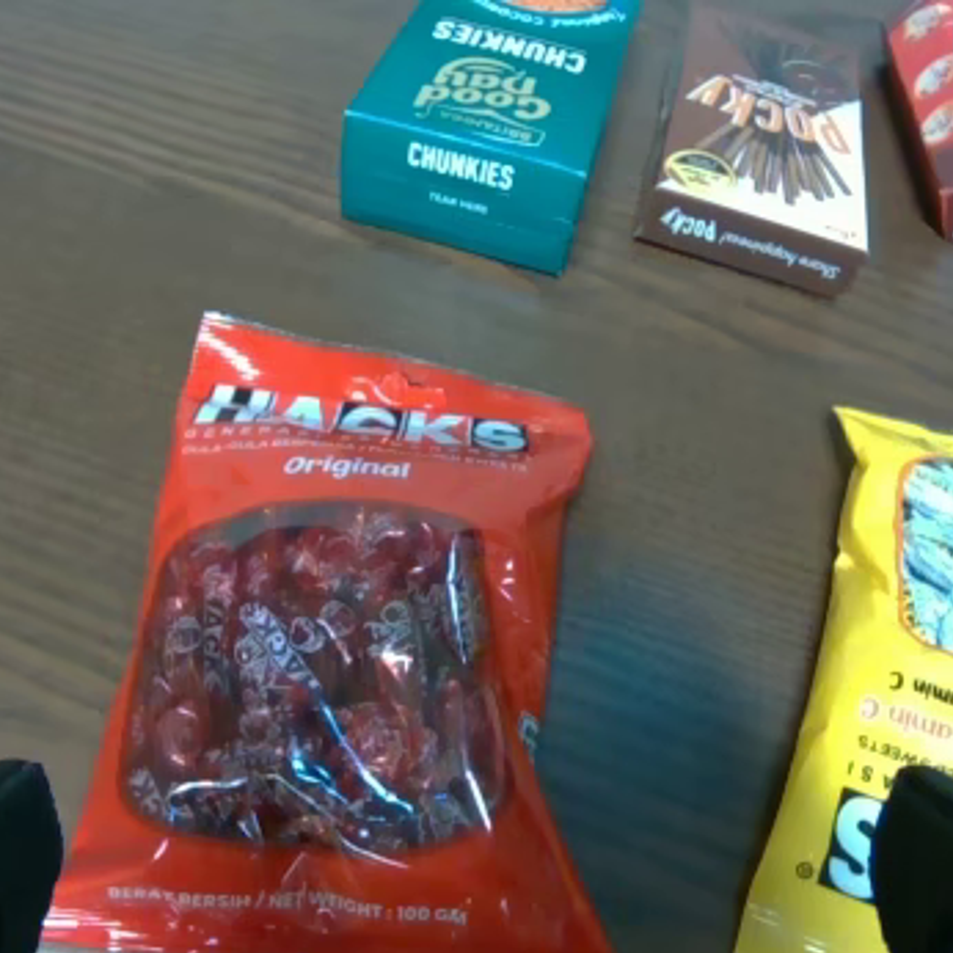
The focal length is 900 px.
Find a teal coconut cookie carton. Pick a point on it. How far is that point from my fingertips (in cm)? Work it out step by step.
Where the fingertips would meet: pixel (449, 813), depth ≈ 9.5 cm
Teal coconut cookie carton: pixel (472, 125), depth ≈ 27.7 cm
Forward = object depth − fingertip depth = 27.7 − 9.5 = 18.2 cm
Right of the fingertips ≈ 0.5 cm
Down from the fingertips ≈ -14.9 cm
Distance = √(forward² + right² + down²) = √(18.2² + 0.5² + (-14.9)²) = 23.5 cm
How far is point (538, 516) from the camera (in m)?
0.214
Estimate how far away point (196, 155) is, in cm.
31.8
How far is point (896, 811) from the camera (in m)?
0.091
